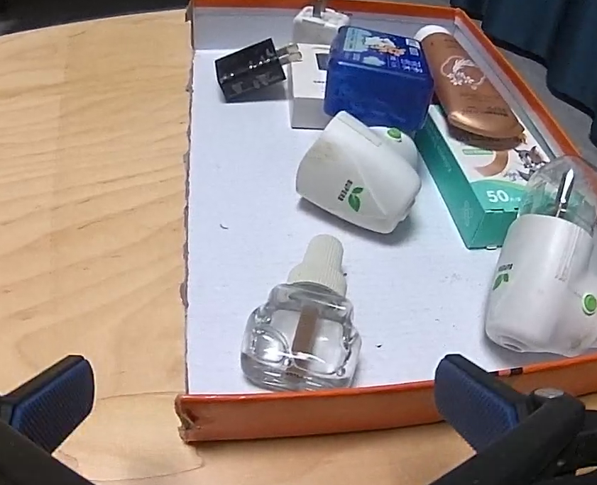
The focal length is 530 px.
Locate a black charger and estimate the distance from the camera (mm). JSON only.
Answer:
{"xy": [253, 73], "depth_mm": 350}

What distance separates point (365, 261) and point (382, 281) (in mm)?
15

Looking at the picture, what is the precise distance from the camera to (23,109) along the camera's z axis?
1.106 ft

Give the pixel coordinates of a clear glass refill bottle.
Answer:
(302, 329)

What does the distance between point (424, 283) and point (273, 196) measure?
9.7 centimetres

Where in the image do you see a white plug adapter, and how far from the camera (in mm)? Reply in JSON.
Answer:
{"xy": [311, 28], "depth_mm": 384}

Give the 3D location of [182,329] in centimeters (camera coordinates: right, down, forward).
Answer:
(-5.4, 4.0, 24.1)

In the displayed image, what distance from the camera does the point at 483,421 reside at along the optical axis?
4.32 inches

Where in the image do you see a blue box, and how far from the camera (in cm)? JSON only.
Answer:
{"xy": [378, 78], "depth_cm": 28.0}

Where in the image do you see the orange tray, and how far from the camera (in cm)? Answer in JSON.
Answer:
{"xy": [310, 411], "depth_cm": 19.3}

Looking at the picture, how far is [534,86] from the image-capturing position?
4.033 ft

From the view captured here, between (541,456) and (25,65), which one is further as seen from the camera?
(25,65)

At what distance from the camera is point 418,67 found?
288 mm

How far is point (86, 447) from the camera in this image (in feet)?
0.64

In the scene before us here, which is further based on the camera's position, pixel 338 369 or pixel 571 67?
pixel 571 67

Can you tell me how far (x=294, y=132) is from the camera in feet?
1.12

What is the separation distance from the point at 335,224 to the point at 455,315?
83mm

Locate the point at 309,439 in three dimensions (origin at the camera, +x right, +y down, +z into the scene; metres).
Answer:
(0.005, 0.082, 0.212)

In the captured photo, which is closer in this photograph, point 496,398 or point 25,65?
point 496,398

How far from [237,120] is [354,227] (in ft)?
0.36

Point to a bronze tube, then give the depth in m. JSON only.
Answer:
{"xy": [470, 88], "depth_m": 0.321}

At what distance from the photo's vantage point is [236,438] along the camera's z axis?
0.21 meters

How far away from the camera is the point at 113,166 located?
30.4 cm
